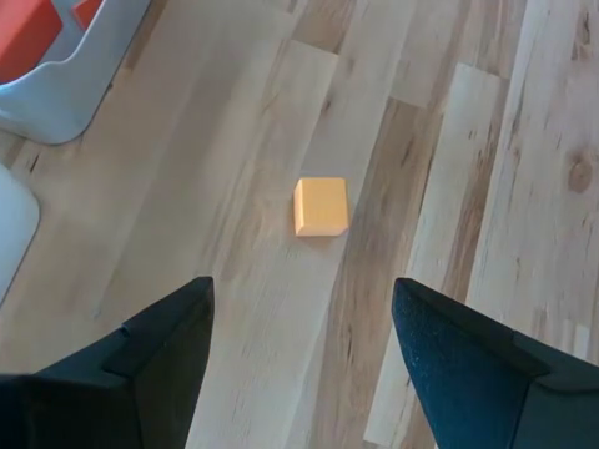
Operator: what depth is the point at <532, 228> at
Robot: approximately 29.0 cm
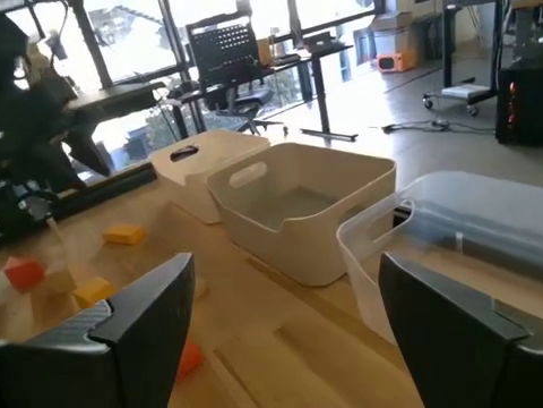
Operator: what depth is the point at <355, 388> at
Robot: approximately 25.7 cm
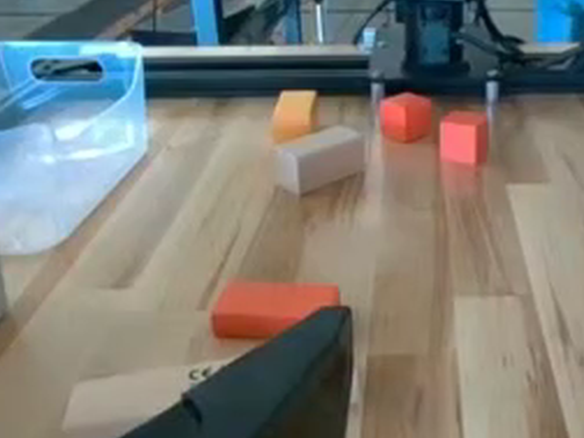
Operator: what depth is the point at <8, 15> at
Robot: approximately 375.7 cm
